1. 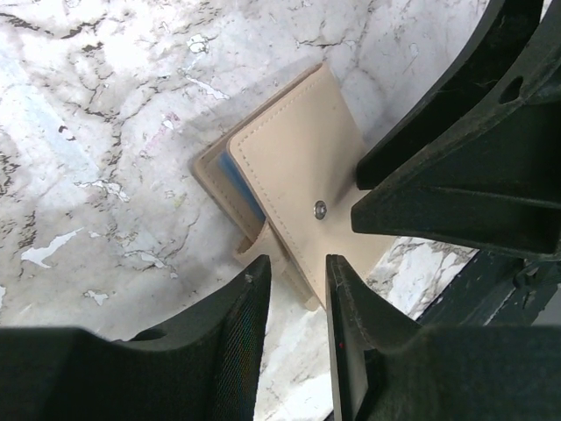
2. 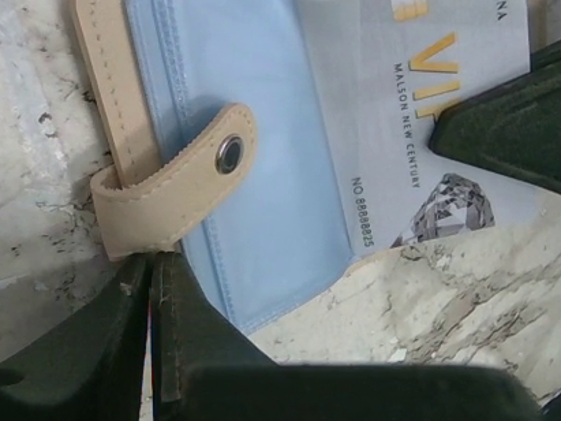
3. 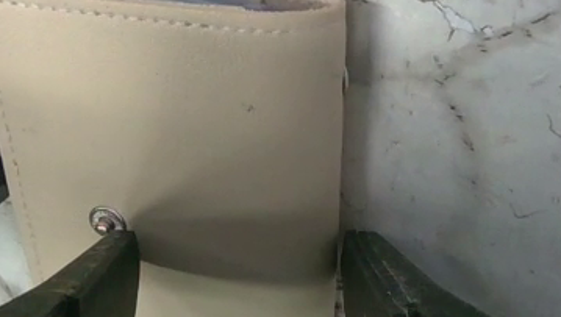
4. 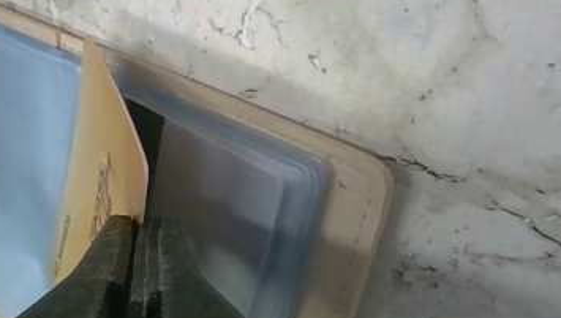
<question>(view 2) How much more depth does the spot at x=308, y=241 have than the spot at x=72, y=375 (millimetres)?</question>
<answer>97 mm.</answer>
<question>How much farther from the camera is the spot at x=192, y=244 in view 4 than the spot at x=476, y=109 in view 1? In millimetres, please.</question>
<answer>42 mm.</answer>
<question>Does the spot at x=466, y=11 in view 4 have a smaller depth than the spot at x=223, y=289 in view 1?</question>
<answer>No.</answer>
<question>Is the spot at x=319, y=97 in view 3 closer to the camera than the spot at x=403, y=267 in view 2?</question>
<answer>Yes.</answer>
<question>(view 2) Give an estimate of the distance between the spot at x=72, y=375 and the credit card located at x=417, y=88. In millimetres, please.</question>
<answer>126 mm.</answer>
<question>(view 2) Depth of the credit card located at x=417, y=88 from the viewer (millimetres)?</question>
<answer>167 mm.</answer>
